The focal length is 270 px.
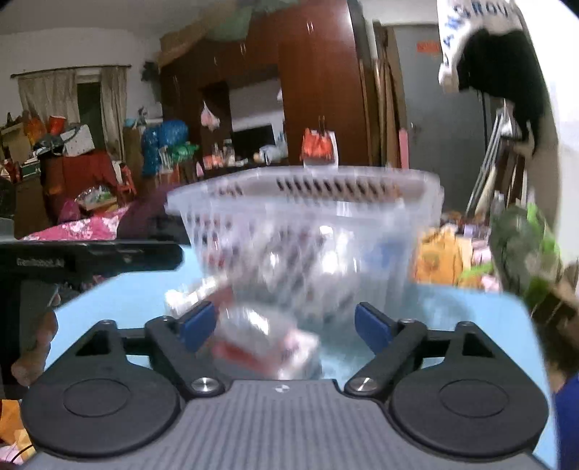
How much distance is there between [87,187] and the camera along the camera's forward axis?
7.888 feet

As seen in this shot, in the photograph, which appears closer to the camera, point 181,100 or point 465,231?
point 465,231

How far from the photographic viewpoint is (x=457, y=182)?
2.083 meters

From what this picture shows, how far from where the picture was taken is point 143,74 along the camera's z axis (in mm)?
3083

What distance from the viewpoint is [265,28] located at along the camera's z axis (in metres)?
2.083

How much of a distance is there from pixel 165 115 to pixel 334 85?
2.414 metres

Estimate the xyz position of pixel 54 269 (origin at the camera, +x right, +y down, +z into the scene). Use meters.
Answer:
(-0.125, 0.015, 0.105)

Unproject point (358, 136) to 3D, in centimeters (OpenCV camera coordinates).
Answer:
(61.3, -90.2, 212.8)

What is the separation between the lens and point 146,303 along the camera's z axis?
1.055 feet

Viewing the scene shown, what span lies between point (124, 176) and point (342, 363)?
3790 mm

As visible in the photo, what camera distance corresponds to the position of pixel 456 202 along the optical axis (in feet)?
7.017

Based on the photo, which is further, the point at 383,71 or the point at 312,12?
the point at 383,71

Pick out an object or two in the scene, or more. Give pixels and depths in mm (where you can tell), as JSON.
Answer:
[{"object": "light blue table", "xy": [503, 322], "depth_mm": 208}, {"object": "clear slotted plastic basket", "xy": [308, 224]}]

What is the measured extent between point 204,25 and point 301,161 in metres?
2.173

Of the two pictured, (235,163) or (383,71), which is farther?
(235,163)

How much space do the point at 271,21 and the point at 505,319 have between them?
2938 millimetres

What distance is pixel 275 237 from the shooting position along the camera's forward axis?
22.5 centimetres

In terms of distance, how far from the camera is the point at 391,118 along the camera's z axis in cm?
222.6
